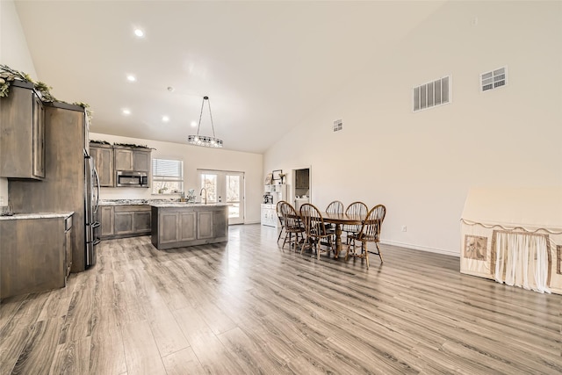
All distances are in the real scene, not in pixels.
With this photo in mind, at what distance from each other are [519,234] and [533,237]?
13cm

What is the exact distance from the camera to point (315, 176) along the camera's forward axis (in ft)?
23.5

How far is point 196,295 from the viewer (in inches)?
107

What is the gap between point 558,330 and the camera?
6.69 ft

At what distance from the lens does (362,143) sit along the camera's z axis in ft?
19.3

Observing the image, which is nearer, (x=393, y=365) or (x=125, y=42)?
(x=393, y=365)

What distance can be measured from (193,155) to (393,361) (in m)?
7.67

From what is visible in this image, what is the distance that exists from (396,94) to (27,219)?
261 inches

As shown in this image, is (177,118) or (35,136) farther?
(177,118)

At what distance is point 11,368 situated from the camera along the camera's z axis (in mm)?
1572

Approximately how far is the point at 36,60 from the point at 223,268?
501cm

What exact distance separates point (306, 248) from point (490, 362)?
11.6 feet

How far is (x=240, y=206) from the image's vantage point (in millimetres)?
9008

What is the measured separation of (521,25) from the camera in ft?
12.2

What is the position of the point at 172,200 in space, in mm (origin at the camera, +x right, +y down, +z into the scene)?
(-3427, 416, 7320)

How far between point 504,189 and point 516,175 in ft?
1.21

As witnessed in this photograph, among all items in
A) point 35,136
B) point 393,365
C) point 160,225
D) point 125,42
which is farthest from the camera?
point 160,225

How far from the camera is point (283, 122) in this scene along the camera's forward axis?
24.6 ft

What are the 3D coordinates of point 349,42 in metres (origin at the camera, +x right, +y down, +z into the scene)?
(1.41, -3.00, 4.80)

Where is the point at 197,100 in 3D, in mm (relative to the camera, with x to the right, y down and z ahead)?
(-2104, -2181, 5812)

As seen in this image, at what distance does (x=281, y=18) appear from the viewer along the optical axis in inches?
159

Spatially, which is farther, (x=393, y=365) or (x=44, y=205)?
(x=44, y=205)

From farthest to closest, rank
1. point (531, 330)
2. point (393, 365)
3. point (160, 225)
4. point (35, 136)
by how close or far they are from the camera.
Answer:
point (160, 225) > point (35, 136) > point (531, 330) > point (393, 365)
